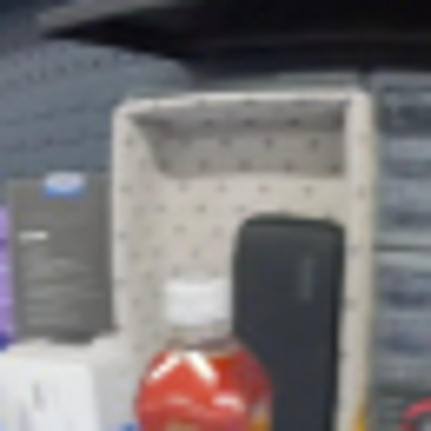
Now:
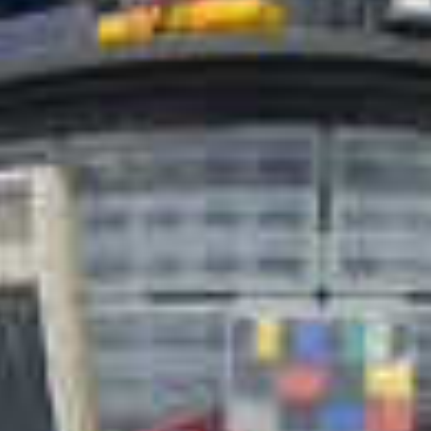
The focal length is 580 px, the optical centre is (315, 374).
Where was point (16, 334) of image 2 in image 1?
[310, 270]
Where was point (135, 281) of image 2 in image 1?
out of view
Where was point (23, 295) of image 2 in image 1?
[323, 227]
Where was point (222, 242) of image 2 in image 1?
out of view
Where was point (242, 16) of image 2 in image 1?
out of view
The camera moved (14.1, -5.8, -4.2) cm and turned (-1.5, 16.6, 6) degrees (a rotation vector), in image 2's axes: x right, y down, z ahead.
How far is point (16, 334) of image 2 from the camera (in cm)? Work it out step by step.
Same point in image 1: (310, 270)
Lens distortion: too large to triangulate
Estimated depth ≈ 53.5 cm
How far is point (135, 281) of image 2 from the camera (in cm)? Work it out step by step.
Same point in image 1: out of view, so can't triangulate
Estimated depth ≈ 62.0 cm
